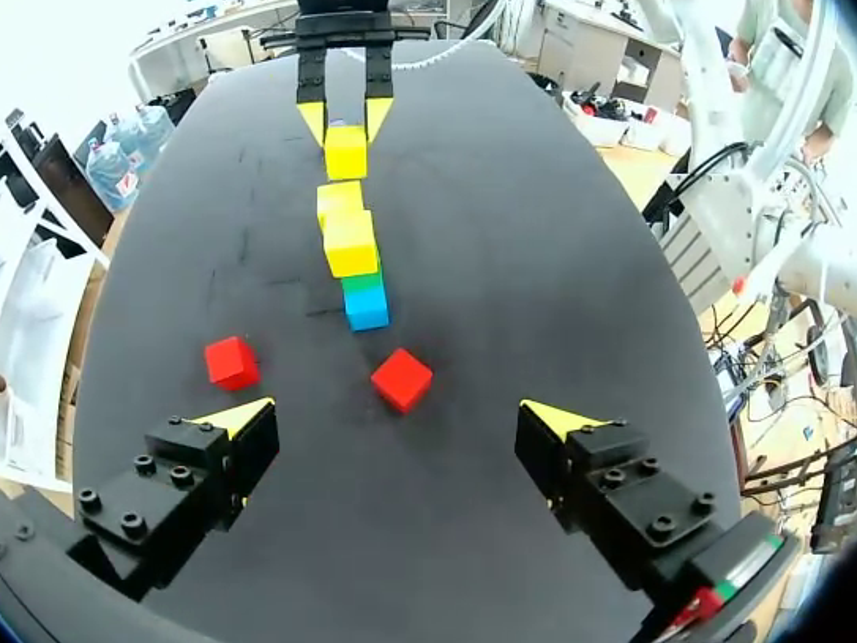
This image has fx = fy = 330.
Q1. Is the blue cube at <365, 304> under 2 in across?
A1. Yes

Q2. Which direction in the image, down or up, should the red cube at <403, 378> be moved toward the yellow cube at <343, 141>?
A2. Up

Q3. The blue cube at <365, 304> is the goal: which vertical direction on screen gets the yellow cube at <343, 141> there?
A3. Down

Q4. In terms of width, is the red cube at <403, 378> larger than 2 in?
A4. No

